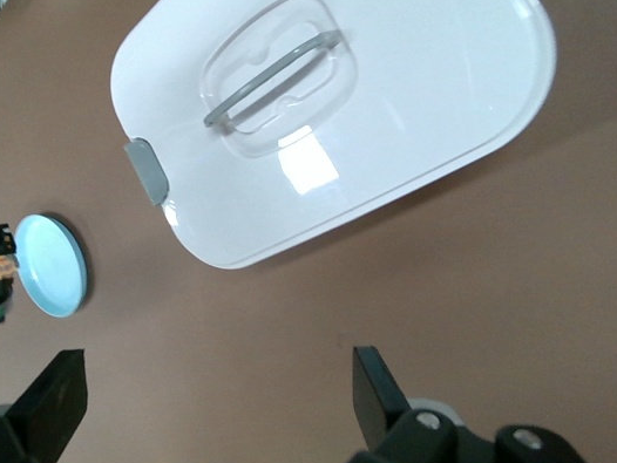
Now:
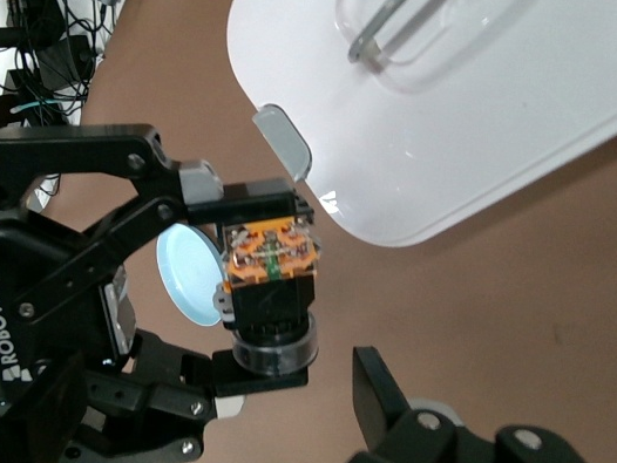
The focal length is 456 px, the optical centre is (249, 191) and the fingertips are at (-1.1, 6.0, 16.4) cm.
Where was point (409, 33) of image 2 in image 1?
[251, 113]
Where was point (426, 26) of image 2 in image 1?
[262, 111]
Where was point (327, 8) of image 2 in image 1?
[195, 77]
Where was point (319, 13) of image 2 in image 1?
[189, 79]
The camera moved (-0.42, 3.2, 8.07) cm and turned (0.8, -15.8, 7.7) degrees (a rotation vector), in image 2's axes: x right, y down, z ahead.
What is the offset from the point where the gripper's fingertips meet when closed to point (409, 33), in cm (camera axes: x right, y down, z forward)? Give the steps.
Same point in image 1: (251, 113)
Lens distortion: small
Without the rotation = (251, 113) rotated by (-0.8, 15.8, -7.7) degrees = (369, 109)
Shift in y = 109 - 33 = 76 px
Pixels from centre = 109 - 191 = -82 px
Depth = (focal length · move down - pixels from centre · move ahead) / shift = (456 · 3.2 - (-82) · 8.07) / 76 = (1459.2 - (-661.74)) / 76 = 2120.94 / 76 = 27.9 cm
Right of the camera ≈ 9.9 cm
Down from the camera ≈ -9.8 cm
Offset = (right, down, depth) - fingertips = (9.9, -9.8, 27.9) - (-1.1, 6.0, 16.4) = (11.0, -15.8, 11.5) cm
Between the fingers? no
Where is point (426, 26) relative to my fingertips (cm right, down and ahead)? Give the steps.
Same point in image 1: (262, 111)
Lens distortion: small
Without the rotation = (262, 111) rotated by (-0.8, 15.8, -7.7) degrees = (380, 104)
Shift in y = 104 - 26 = 78 px
Pixels from centre = 104 - 191 = -87 px
Depth = (focal length · move down - pixels from centre · move ahead) / shift = (456 · 3.2 - (-87) · 8.07) / 78 = (1459.2 - (-702.09)) / 78 = 2161.29 / 78 = 27.7 cm
Right of the camera ≈ 10.9 cm
Down from the camera ≈ -10.2 cm
Offset = (right, down, depth) - fingertips = (10.9, -10.2, 27.7) - (-1.1, 6.0, 16.4) = (12.0, -16.2, 11.3) cm
Between the fingers? no
